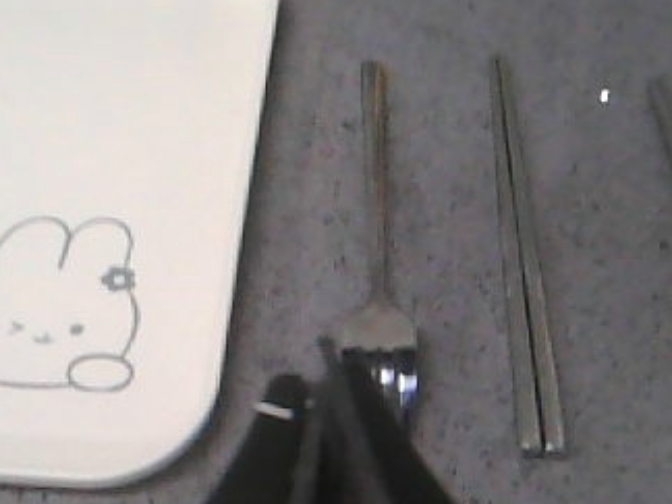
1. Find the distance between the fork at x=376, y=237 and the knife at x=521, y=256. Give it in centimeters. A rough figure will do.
Around 5 centimeters, point to point.
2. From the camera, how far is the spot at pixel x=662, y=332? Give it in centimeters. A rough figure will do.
About 34 centimeters.
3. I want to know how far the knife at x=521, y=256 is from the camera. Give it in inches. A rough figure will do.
14 inches or so.
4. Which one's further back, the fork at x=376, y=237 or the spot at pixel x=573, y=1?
The spot at pixel x=573, y=1 is the more distant one.
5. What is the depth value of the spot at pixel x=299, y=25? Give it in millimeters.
Somewhere near 441 millimeters.
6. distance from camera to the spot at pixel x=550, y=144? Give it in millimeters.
397 millimeters.
